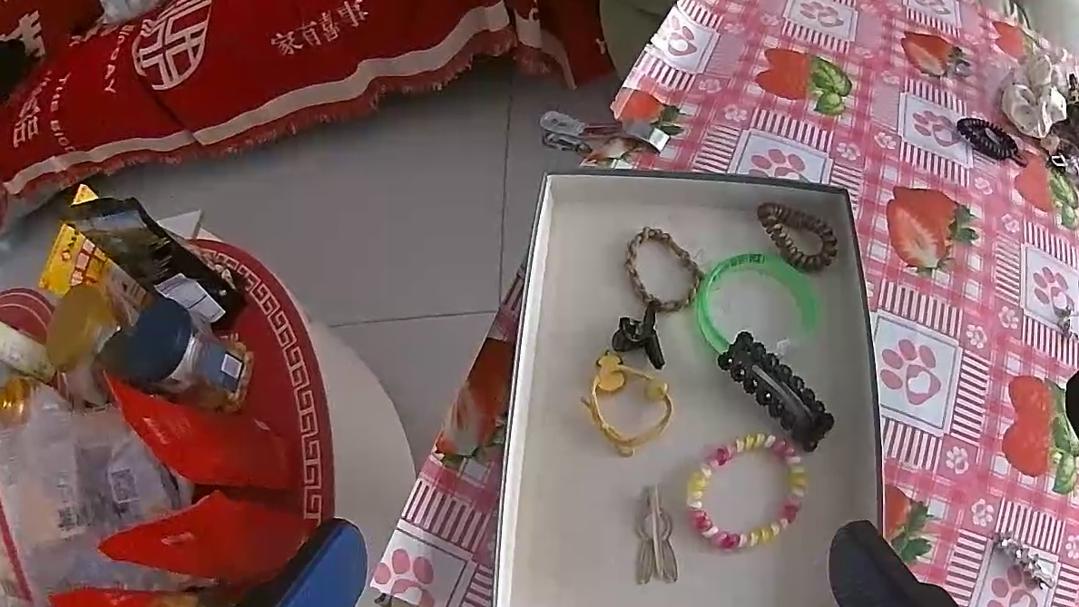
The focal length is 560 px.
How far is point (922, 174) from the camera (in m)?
0.39
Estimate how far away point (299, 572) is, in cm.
8.6
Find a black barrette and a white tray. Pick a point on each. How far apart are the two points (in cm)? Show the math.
Black barrette: pixel (760, 370), depth ≈ 31.9 cm
White tray: pixel (568, 588), depth ≈ 29.9 cm
Offset across the image ≈ 16.7 cm
Depth offset = 31.9 − 29.9 = 2.0 cm
Distance = √(offset across the image² + depth offset²) = √(16.7² + 2.0²) = 16.8 cm
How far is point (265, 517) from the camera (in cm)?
42.8
